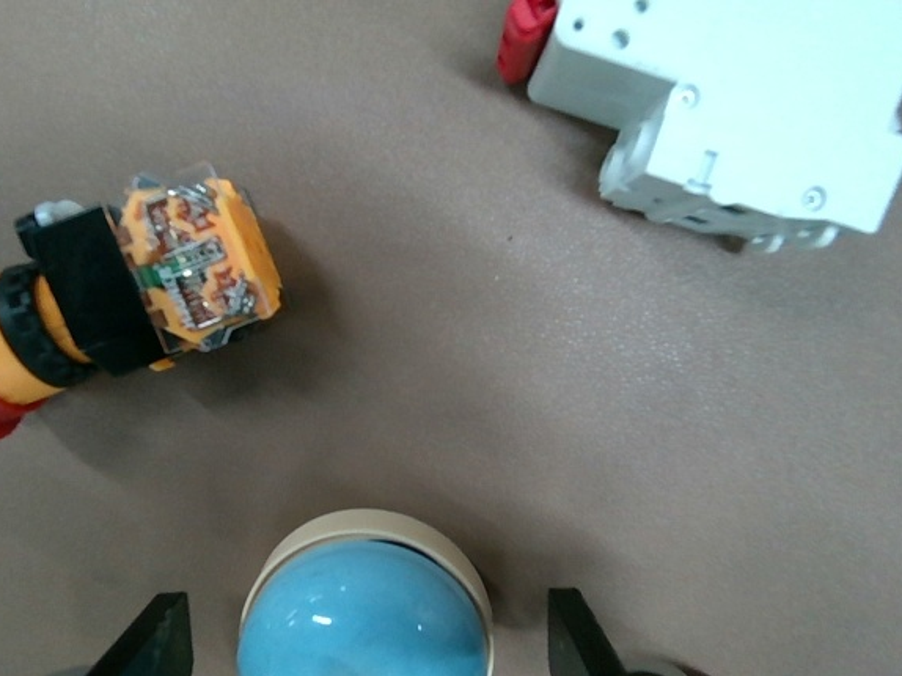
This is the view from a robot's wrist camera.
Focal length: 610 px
> Which of the blue bell at (365, 645) or the red-capped push button at (91, 307) would a wiper moving downward from the image's top border reach sooner?
the red-capped push button
> Which side should I shove the white breaker at (728, 118) from, right or left, so it slides out of the frame across the more distant side edge?
right
> If the blue bell at (365, 645)'s image x-coordinate (increasing rightward) were mistakenly reported using the white breaker at (728, 118)'s, would the value be too small or too large?
too large
